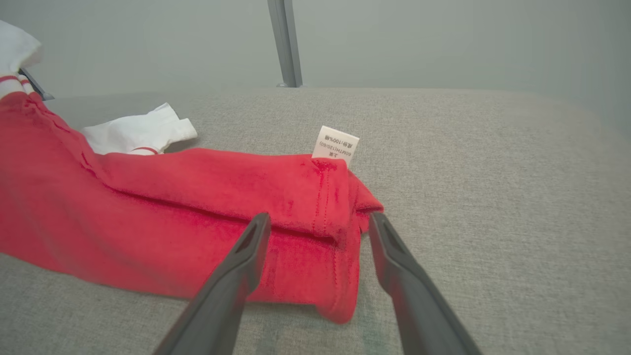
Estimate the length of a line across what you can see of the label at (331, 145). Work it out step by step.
True span ≈ 2.6 cm
Endpoints: (316, 141), (354, 153)
Apparent span = √((354 - 316)² + (153 - 141)²) = 40 px
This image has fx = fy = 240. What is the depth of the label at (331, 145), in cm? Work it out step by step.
Distance = focal length × true span / apparent span = 240 × 2.6 / 40 = 15.6 cm
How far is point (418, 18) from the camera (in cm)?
47.5
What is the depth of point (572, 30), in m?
0.41
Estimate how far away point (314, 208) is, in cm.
13.4
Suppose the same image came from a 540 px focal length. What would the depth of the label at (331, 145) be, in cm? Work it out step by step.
Distance = focal length × true span / apparent span = 540 × 2.6 / 40 = 35.1 cm
